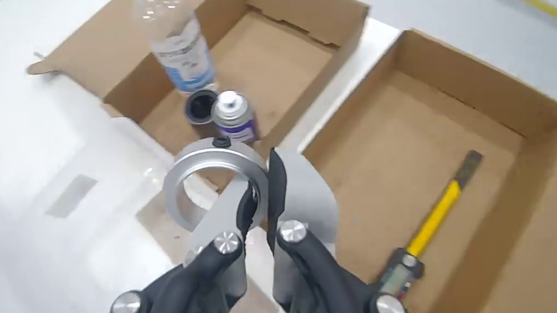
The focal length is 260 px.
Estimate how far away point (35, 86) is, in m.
0.463
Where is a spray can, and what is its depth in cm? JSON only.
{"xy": [233, 113], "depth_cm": 26.6}
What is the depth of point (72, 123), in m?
0.420
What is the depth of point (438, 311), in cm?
26.3
